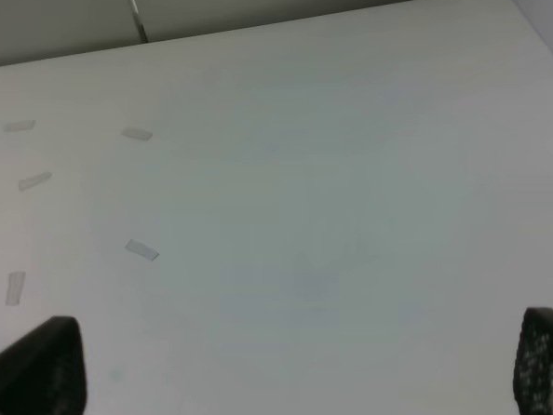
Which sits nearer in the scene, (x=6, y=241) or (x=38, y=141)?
(x=6, y=241)

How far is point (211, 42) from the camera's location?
0.675 meters

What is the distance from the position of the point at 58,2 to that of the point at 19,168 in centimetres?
21.4

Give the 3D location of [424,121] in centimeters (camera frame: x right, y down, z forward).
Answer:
(14.3, -8.3, 54.9)

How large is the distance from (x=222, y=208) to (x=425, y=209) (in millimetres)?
176

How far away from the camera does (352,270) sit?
0.446 meters

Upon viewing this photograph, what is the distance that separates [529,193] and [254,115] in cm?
26.9

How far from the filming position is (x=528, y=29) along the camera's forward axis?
0.629 meters

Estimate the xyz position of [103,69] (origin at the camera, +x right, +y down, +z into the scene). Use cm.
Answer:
(-19.9, -15.9, 66.0)

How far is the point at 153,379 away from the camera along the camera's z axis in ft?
1.327

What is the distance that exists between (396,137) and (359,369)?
0.780 ft

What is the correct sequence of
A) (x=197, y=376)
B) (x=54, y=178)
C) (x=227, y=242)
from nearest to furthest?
(x=197, y=376)
(x=227, y=242)
(x=54, y=178)

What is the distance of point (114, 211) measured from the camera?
0.513 metres

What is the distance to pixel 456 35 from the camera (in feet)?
2.081

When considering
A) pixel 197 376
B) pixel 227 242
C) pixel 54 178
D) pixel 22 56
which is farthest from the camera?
pixel 22 56

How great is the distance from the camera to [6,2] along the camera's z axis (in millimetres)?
645

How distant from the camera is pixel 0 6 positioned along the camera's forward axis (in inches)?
25.49

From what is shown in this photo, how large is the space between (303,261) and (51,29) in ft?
1.439

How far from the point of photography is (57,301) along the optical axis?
0.455 m

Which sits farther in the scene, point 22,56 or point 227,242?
point 22,56

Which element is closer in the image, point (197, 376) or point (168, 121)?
point (197, 376)

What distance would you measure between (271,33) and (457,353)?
1.428 ft

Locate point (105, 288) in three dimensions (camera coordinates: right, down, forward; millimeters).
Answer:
(-137, 65, 459)
